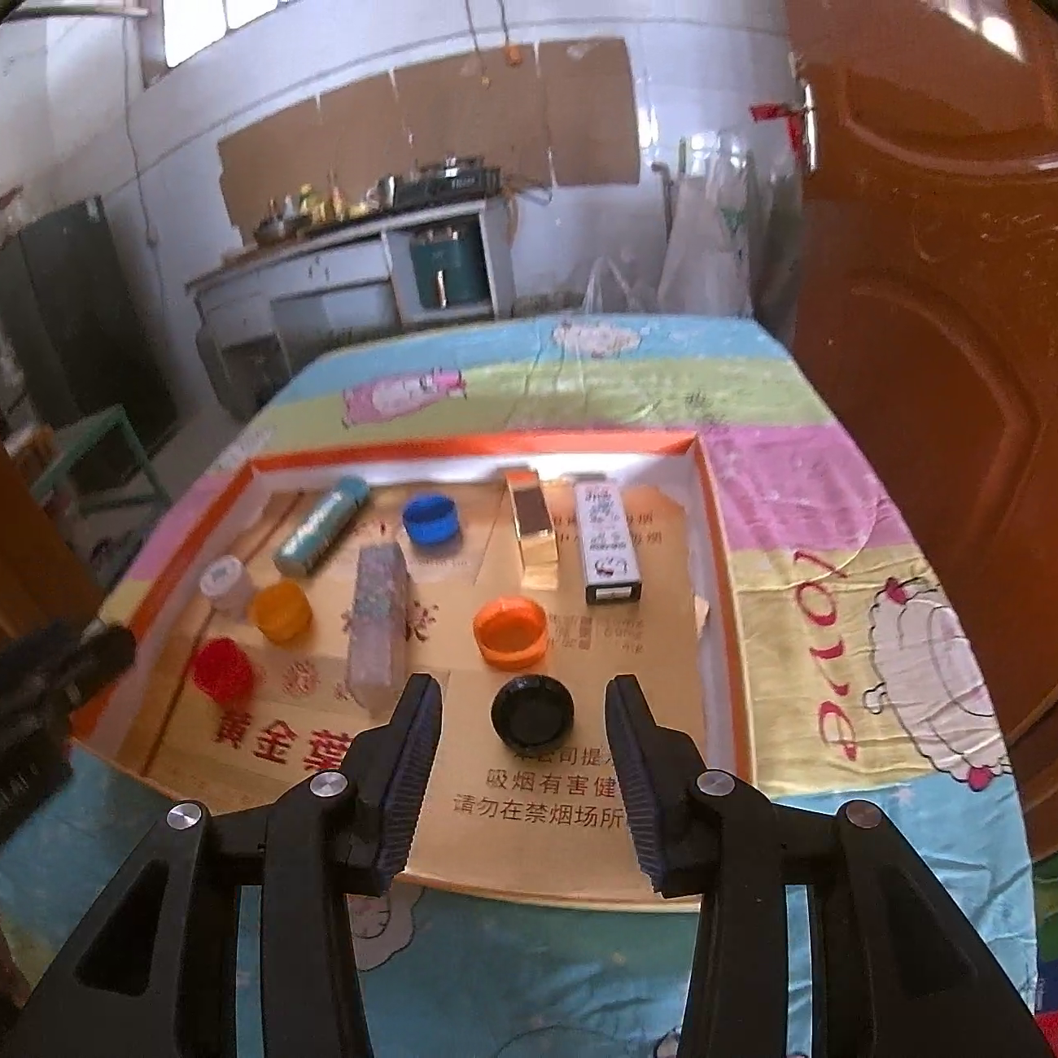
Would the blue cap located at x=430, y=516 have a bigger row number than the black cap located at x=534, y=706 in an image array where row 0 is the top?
No.

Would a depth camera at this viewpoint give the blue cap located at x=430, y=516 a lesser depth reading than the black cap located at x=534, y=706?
No.

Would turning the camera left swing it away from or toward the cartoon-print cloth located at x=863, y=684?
Away from.

